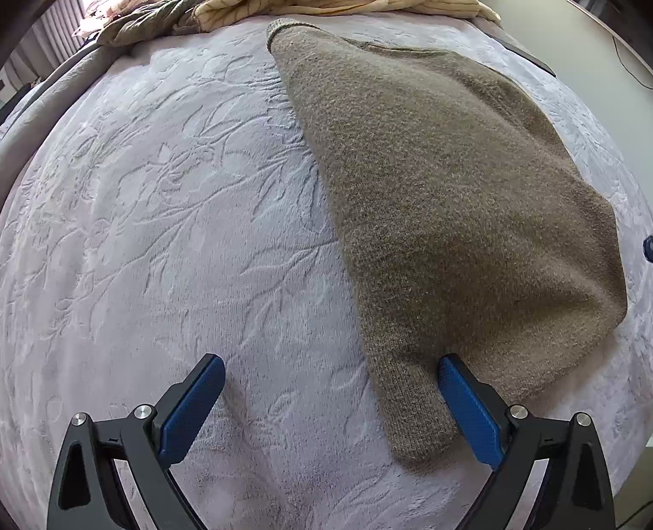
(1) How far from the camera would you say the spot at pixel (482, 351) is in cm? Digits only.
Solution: 11.2
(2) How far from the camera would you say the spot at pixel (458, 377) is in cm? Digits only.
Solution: 8.7
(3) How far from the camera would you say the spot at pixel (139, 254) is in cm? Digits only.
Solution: 14.3
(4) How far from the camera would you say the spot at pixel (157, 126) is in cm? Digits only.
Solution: 17.8
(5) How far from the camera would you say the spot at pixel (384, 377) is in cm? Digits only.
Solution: 10.7
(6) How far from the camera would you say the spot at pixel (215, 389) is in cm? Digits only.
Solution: 10.1
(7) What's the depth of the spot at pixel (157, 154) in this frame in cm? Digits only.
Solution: 16.9
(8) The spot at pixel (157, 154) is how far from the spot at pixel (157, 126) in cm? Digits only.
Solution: 4.0
